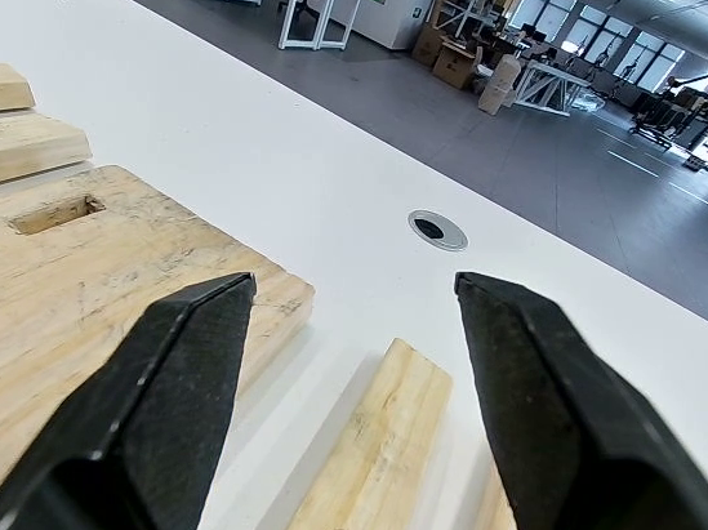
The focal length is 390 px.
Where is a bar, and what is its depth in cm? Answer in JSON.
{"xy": [375, 444], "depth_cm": 15.1}
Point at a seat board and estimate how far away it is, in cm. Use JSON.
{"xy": [80, 275], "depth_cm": 15.8}
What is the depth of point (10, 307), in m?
0.14
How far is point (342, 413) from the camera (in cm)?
18.2
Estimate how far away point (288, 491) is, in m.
0.15
